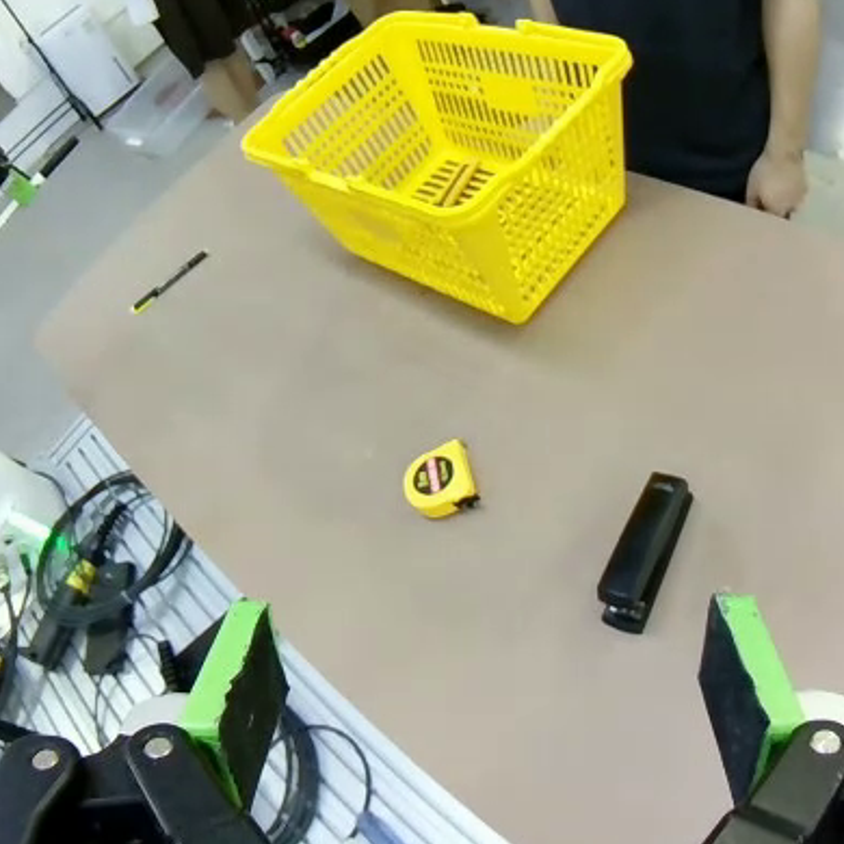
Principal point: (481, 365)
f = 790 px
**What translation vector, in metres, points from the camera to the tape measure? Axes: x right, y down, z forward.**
(-0.035, 0.094, 0.661)

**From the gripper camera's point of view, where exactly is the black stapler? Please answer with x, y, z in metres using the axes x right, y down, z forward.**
(0.111, 0.141, 0.542)

